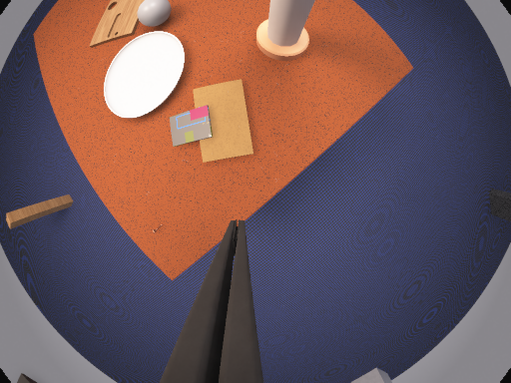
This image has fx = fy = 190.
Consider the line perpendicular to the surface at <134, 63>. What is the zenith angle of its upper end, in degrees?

about 0°

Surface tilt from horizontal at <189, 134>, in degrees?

about 12°

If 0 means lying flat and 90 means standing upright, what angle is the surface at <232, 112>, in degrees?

about 0°

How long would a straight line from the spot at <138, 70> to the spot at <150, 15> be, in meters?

about 0.11 m

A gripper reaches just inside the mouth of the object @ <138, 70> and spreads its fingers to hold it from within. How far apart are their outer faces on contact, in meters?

about 0.17 m

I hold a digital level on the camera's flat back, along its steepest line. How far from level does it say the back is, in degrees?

about 10°

